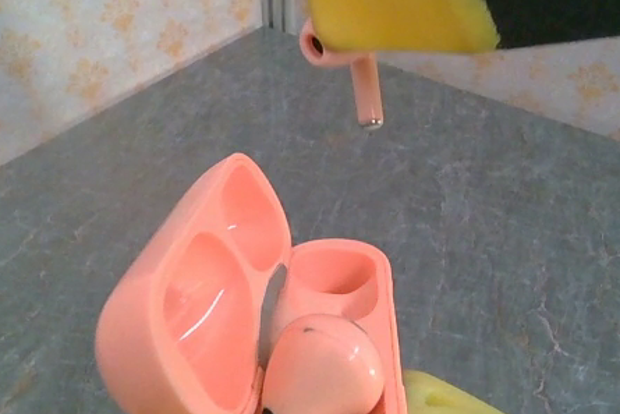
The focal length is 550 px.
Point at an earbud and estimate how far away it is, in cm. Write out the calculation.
Location: (323, 379)
Opposite edges: (262, 389), (382, 389)
Size in pixels = 382 - 262 = 120 px
Real size ≈ 1.5 cm
Distance from the camera = focal length × real size / size in pixels = 550 × 1.5 / 120 = 6.9 cm
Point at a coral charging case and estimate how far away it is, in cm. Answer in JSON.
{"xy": [146, 347], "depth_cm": 5.5}
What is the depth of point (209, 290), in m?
0.075
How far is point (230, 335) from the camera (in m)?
0.073
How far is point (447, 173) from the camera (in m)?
0.588
